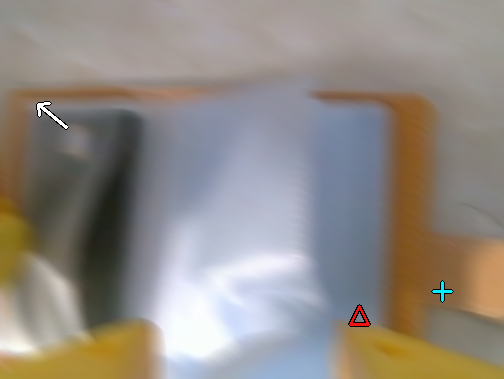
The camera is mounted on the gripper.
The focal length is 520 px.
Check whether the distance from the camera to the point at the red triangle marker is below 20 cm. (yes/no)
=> yes
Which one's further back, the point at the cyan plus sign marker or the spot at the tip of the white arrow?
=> spot at the tip of the white arrow
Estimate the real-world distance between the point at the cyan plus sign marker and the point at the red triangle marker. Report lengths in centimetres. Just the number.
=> 2.5
